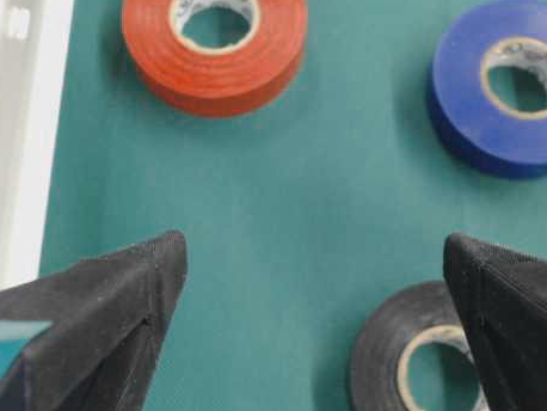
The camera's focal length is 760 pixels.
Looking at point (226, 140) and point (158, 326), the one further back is point (226, 140).
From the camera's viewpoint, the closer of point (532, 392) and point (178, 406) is point (532, 392).
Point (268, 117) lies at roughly 31 centimetres from the camera.
